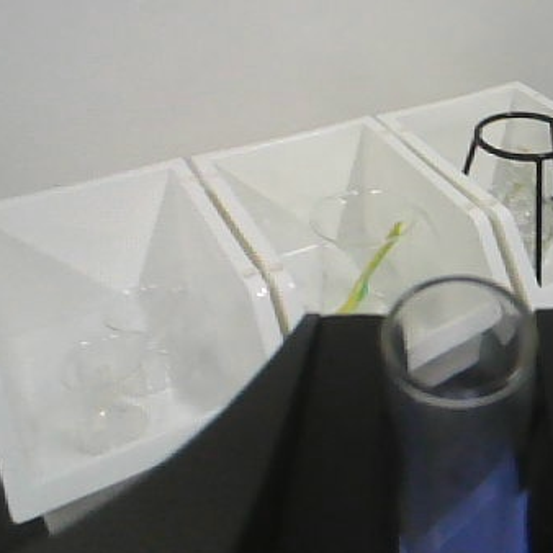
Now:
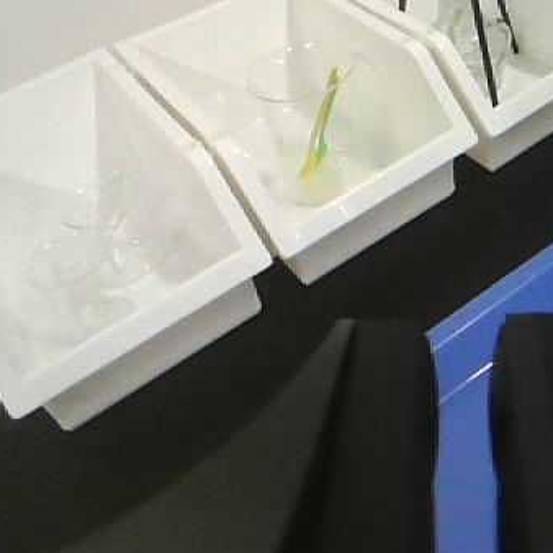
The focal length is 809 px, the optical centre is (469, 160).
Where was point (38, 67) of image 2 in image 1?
[113, 163]
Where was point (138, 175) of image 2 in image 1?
[186, 287]
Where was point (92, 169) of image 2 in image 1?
[140, 270]
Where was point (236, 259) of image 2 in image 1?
hidden
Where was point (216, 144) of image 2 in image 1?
[274, 275]
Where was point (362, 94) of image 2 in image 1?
[414, 247]
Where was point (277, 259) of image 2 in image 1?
hidden
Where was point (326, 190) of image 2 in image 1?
hidden
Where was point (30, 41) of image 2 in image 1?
[113, 138]
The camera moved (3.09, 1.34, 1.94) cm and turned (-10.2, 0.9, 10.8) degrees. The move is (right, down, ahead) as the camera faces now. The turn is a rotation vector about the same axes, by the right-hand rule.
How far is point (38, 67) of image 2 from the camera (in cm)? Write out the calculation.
In image 1: (113, 163)
Lens distortion: small
Corrected for the turn = (113, 163) rotated by (10.2, -0.9, -10.8) degrees = (88, 87)
Parallax in x = 88 - 38 = 50 px
Pixels from centre = 88 - 469 = -381 px
Depth = (focal length × move right - pixels from centre × move ahead) / parallax = (809 × 3.09 - (-381) × 1.94) / 50 = (2499.81 - (-739.14)) / 50 = 3238.95 / 50 = 64.8 cm
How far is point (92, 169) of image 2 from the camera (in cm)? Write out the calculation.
In image 1: (140, 270)
Lens distortion: small
Corrected for the turn = (140, 270) rotated by (10.2, -0.9, -10.8) degrees = (143, 187)
Parallax in x = 143 - 92 = 51 px
Pixels from centre = 143 - 469 = -326 px
Depth = (focal length × move right - pixels from centre × move ahead) / parallax = (809 × 3.09 - (-326) × 1.94) / 51 = (2499.81 - (-632.44)) / 51 = 3132.25 / 51 = 61.4 cm
